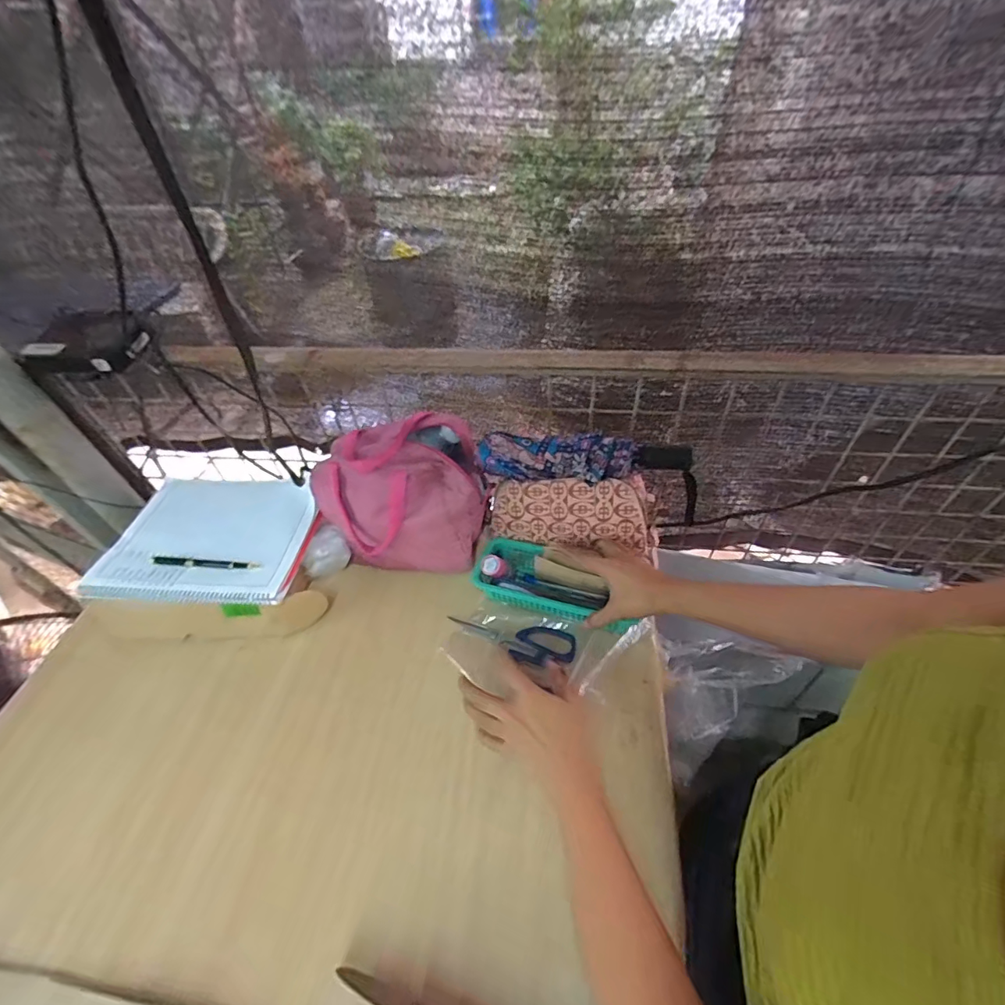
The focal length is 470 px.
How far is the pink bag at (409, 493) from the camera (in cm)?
67.6
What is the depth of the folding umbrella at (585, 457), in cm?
60.7
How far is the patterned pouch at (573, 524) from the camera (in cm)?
67.0
